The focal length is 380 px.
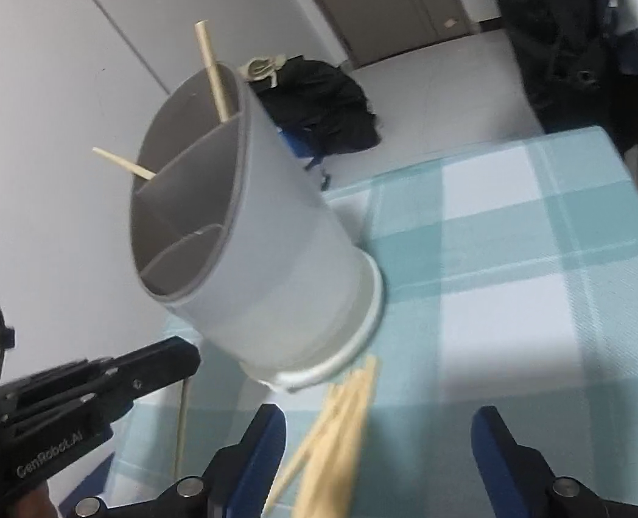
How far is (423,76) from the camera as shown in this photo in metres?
1.699

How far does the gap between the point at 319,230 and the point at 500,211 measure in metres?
0.132

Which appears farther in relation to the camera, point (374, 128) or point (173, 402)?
point (374, 128)

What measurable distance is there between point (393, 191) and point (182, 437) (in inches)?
10.60

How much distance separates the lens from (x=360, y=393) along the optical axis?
0.201 meters

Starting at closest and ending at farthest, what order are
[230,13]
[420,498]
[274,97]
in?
[420,498]
[274,97]
[230,13]

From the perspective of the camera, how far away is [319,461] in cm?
18.2

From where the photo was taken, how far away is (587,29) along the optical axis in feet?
0.847

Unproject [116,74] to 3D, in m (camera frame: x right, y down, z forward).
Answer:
(-0.724, -0.659, 1.062)

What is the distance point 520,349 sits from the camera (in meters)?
0.165

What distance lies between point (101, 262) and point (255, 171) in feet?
3.407

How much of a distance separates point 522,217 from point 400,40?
8.015ft

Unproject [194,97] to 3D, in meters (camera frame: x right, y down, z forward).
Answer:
(-0.080, -0.101, 0.211)

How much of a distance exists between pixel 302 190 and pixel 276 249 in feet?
0.120

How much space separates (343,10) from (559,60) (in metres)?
2.310

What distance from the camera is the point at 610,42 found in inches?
9.44

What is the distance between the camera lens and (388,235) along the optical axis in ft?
0.933

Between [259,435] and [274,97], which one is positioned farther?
[274,97]

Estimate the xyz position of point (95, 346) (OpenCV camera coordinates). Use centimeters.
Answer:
(-65.5, 22.0, 92.8)

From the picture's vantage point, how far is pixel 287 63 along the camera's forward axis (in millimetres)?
1274

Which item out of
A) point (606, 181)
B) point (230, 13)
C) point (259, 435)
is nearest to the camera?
point (259, 435)

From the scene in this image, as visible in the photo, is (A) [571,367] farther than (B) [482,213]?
No

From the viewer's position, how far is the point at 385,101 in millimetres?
1673
